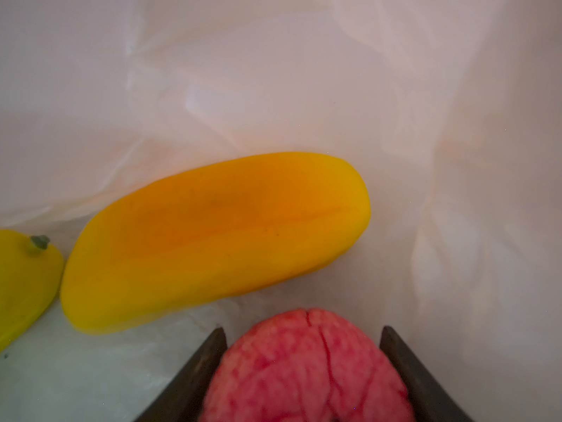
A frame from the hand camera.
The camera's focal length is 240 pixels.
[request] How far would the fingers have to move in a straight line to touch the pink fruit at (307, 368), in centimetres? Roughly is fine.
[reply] 3 cm
